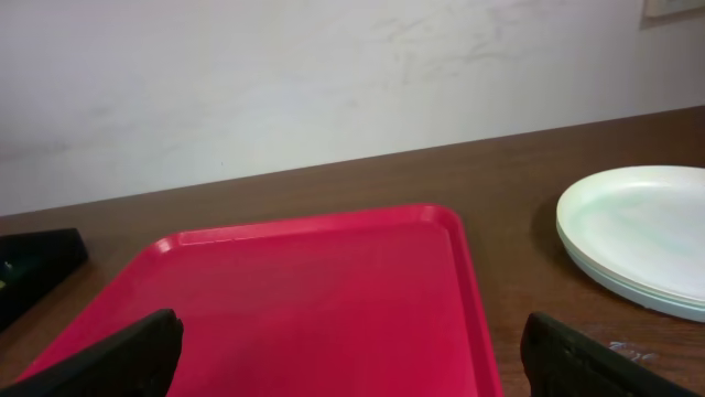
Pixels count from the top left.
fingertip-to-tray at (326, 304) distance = 255 millimetres
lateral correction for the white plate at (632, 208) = Right
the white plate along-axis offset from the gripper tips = 245 millimetres
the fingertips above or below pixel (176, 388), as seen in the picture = Above
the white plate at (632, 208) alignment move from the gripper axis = Right 280 millimetres; down 85 millimetres
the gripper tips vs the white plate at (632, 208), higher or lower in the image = Lower
